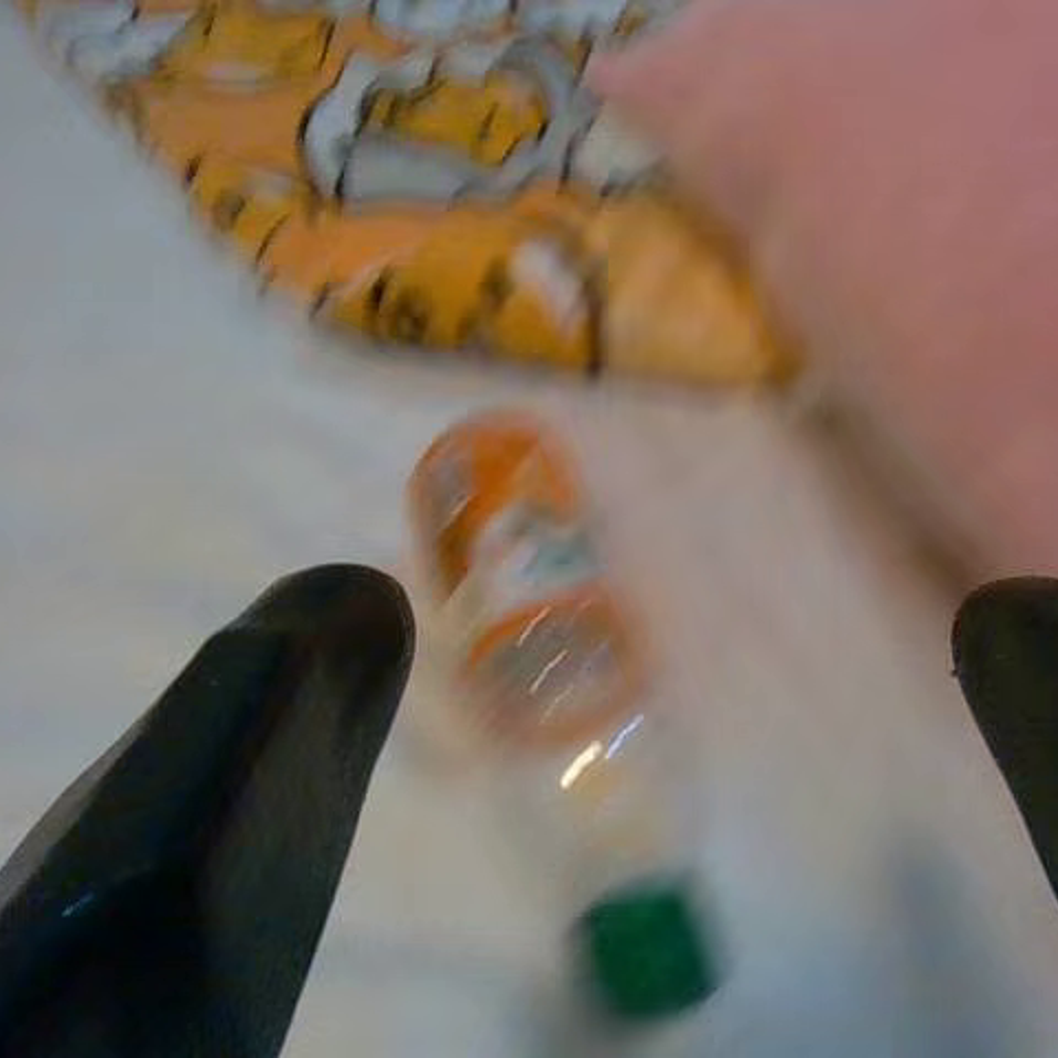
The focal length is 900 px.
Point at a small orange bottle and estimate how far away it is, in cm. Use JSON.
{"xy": [532, 607], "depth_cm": 25.4}
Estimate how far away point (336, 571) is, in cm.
9.5
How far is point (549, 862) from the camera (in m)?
0.243
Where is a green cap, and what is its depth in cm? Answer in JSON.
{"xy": [642, 951], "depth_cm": 19.6}
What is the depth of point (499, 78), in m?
0.578
